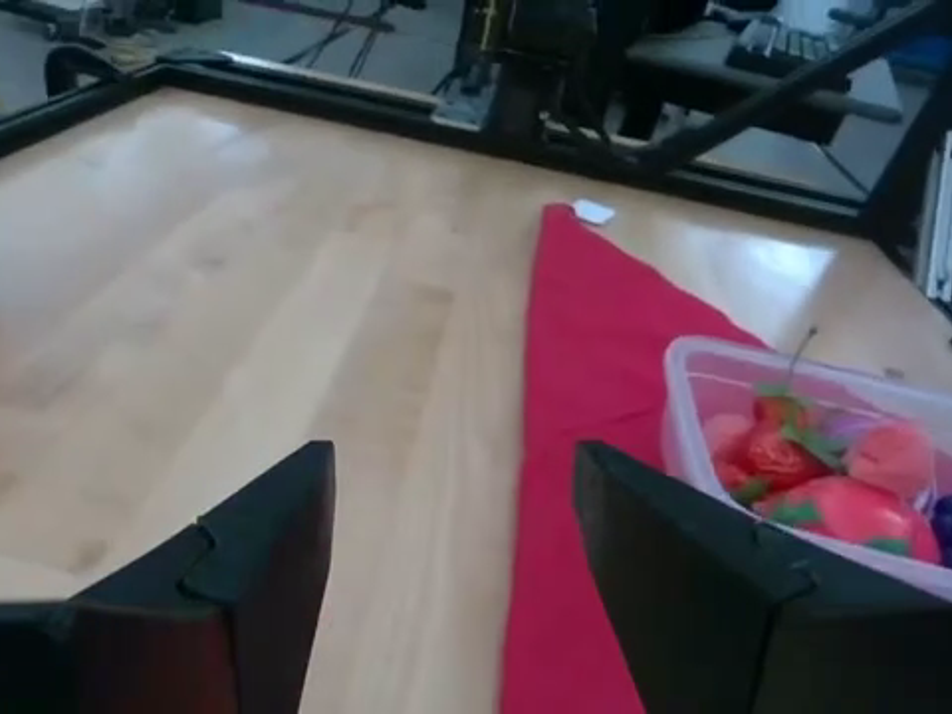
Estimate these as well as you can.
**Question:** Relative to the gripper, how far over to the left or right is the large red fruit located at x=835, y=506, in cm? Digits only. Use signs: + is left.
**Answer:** -14.6

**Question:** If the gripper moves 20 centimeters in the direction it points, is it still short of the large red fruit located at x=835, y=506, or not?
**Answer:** no

